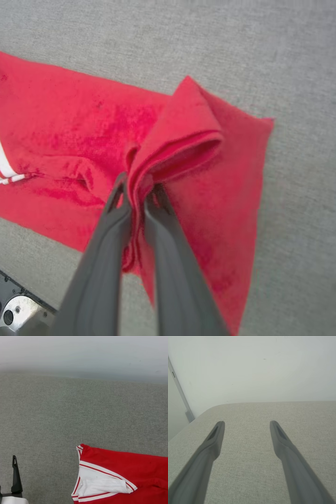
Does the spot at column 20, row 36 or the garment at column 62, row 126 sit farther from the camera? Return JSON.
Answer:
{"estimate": "spot at column 20, row 36"}
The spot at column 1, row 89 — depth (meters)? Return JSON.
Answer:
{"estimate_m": 0.208}
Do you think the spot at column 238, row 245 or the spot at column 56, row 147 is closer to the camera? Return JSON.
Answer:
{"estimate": "spot at column 238, row 245"}
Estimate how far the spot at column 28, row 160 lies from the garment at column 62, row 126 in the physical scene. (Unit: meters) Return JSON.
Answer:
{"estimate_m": 0.044}
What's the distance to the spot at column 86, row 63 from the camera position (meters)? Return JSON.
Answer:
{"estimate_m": 0.205}
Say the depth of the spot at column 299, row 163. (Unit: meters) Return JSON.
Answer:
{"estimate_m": 0.168}
